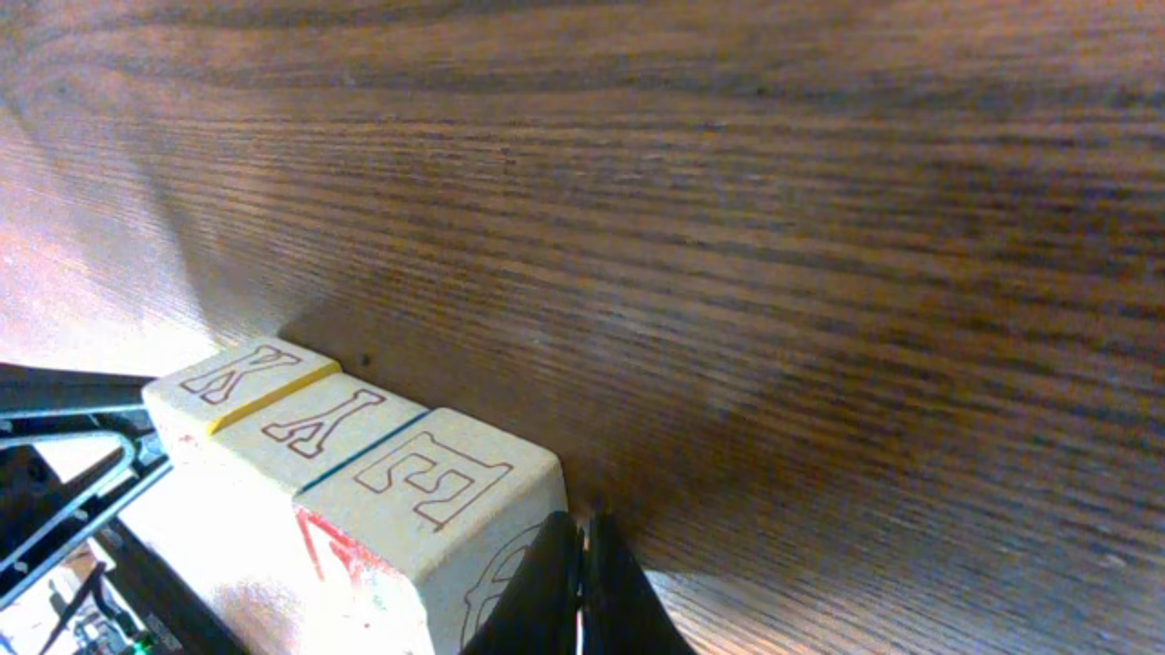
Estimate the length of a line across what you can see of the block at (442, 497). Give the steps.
Real span ≈ 3.4 cm
Opposite edges: (360, 596), (499, 429)
Apparent span = sqrt((499 - 360)^2 + (596 - 429)^2) = 217 px
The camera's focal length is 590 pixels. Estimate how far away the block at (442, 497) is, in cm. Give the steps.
Depth = focal length * real span / apparent span = 590 * 3.4 / 217 = 9.2 cm
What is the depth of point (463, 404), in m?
0.112
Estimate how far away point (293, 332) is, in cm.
14.6
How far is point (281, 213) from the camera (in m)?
0.128
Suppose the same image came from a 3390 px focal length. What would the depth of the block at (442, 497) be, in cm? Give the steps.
Depth = focal length * real span / apparent span = 3390 * 3.4 / 217 = 53.1 cm
